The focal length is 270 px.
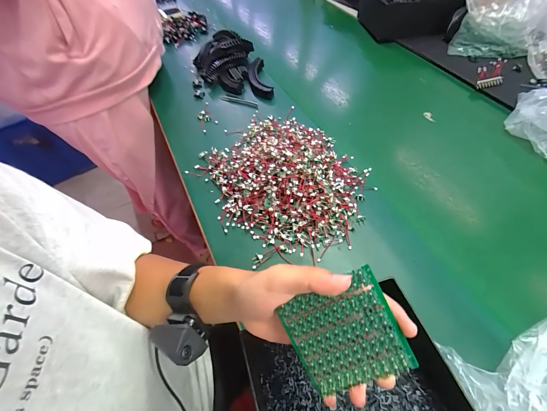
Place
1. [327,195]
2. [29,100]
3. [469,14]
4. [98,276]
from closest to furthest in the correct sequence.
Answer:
[98,276]
[327,195]
[29,100]
[469,14]

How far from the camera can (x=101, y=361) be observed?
0.260 metres

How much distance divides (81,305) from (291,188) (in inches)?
11.69

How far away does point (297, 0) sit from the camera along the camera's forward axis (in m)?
1.142

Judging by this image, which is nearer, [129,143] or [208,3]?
[129,143]

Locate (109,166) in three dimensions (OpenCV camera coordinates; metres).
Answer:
(-0.427, -0.102, 0.709)

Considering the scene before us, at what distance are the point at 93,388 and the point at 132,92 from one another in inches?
23.05

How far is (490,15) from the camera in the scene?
0.706 meters

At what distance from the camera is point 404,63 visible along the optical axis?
767mm

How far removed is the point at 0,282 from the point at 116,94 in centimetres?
52.7

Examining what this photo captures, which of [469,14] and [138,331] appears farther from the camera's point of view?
[469,14]

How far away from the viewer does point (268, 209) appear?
17.44 inches

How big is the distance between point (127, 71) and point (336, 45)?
0.762 meters

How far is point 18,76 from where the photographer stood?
1.701 ft

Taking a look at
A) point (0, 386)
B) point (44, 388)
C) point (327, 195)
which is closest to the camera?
point (0, 386)

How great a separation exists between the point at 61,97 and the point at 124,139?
0.141 meters

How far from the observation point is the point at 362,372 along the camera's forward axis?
21.6 centimetres

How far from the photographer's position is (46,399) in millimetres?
201

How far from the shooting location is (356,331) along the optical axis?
21.4 cm

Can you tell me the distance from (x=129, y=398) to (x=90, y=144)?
1.906 ft

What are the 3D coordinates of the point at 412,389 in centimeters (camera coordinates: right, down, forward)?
(14.6, 19.3, 28.5)

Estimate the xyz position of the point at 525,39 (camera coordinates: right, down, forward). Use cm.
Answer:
(68.0, -44.6, 73.3)

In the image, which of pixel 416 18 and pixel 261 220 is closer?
pixel 261 220
